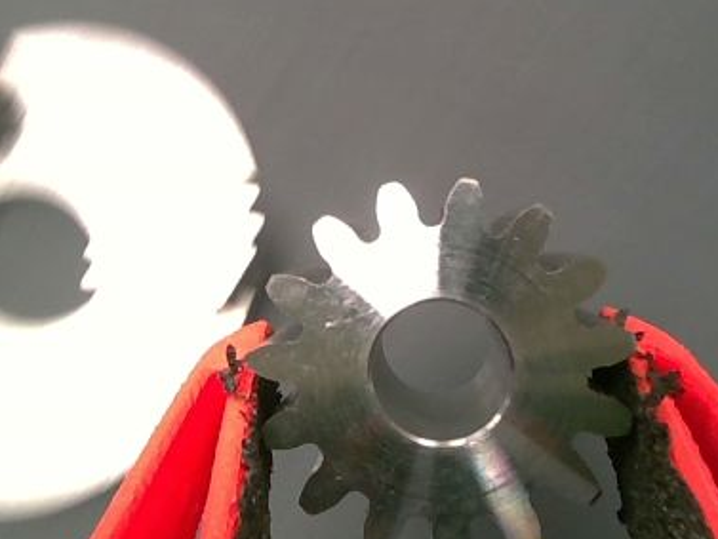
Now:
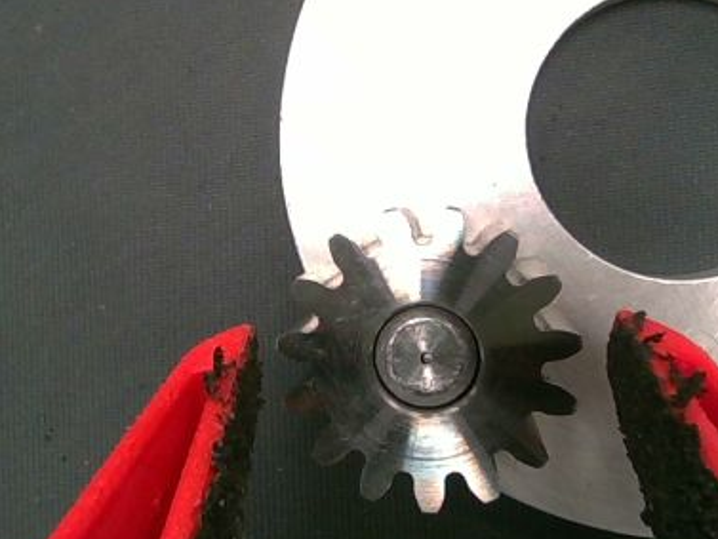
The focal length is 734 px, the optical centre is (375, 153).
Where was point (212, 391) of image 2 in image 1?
on the gripper
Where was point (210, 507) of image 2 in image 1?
on the gripper
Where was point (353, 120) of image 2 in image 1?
out of view
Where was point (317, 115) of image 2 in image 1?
out of view
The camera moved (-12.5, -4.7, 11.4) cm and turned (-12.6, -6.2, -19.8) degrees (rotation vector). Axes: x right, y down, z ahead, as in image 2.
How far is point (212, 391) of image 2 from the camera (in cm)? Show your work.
Same point in image 1: it moves with the camera, so can't triangulate
Estimated depth ≈ 8.2 cm
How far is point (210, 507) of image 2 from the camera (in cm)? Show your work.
Same point in image 1: it moves with the camera, so can't triangulate
Estimated depth ≈ 6.8 cm
